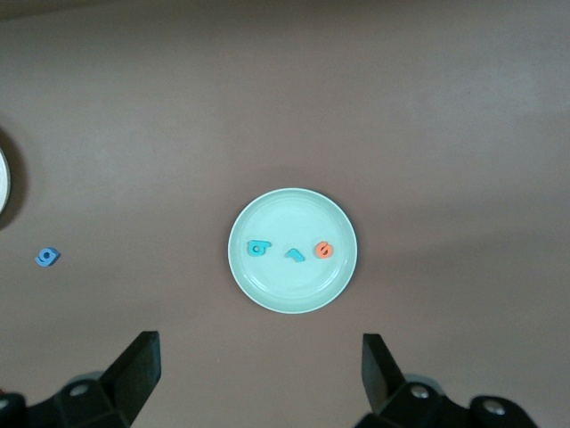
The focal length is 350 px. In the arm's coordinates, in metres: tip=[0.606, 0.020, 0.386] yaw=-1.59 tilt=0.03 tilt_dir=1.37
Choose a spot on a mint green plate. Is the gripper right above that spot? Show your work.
Mint green plate: pixel (297, 218)
Where the gripper would land: (285, 226)
Offset right in the picture ≈ 0.021 m
Offset up in the picture ≈ 0.010 m
Picture right, in the arm's axes = (cos(yaw), sin(yaw)) = (cos(-1.59), sin(-1.59)) = (-0.019, -1.000)
Picture up, in the arm's axes = (-sin(yaw), cos(yaw)) = (1.000, -0.019)
Move = offset right × picture right + offset up × picture up = 0.021 × (-0.019, -1.000) + 0.010 × (1.000, -0.019) = (0.010, -0.021) m
Goal = tip + move = (0.606, 0.020) + (0.010, -0.021) = (0.616, -0.001) m
Length of the move = √(0.010² + (-0.021)²) = 0.023 m
Lined up (within 0.02 m)? 0.023 ≥ 0.02, so no
